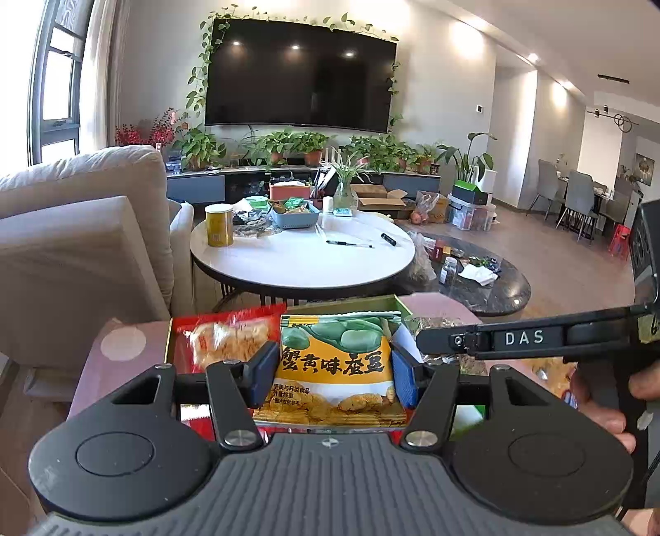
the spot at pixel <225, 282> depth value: 77cm.
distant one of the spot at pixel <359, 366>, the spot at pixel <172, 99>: The spot at pixel <172, 99>.
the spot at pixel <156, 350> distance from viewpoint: 35cm.
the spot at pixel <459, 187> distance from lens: 264cm.
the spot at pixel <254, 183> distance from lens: 227cm.
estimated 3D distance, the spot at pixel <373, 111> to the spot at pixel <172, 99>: 172cm.
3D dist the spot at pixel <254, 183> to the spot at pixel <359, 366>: 235cm.
